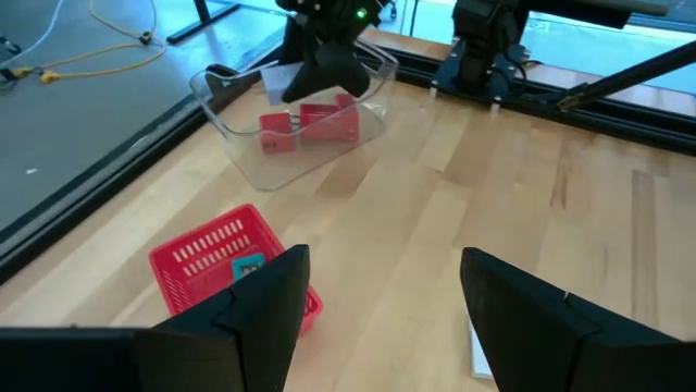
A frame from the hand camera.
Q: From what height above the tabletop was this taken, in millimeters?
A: 352 millimetres
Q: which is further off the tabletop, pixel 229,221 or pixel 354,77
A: pixel 354,77
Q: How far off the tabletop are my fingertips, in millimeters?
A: 256 millimetres
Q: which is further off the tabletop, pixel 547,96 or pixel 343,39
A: pixel 343,39
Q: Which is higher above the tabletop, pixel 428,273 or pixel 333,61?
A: pixel 333,61
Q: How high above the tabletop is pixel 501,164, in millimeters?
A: 0 millimetres
